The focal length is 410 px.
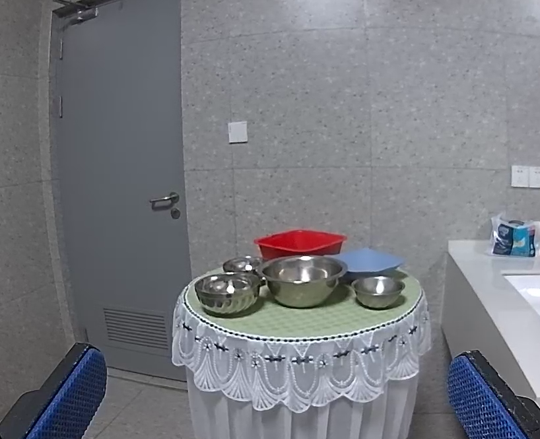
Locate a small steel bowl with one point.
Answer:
(379, 290)

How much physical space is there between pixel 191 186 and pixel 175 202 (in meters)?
0.119

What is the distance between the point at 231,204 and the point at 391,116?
794 millimetres

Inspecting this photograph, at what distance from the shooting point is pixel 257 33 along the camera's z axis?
169.8 cm

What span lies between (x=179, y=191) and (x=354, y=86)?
91.6cm

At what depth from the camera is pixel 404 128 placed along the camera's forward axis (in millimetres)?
1645

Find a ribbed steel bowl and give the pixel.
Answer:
(227, 294)

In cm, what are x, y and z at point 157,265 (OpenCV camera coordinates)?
(-55.7, 22.5, 198.7)

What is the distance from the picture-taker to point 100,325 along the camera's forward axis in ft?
7.027

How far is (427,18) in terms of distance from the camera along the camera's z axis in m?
1.548

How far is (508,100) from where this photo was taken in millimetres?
1525

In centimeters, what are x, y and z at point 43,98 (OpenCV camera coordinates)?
(-128.6, -68.8, 201.6)

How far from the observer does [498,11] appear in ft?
4.791

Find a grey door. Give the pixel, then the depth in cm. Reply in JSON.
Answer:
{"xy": [122, 182], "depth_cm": 195.5}

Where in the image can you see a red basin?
(302, 244)

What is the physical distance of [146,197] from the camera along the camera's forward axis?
6.351 ft

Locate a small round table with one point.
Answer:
(302,334)

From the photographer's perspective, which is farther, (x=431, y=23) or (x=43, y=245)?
(x=43, y=245)

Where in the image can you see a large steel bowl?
(304, 281)

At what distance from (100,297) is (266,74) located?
1450mm

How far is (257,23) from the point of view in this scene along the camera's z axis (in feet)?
5.549
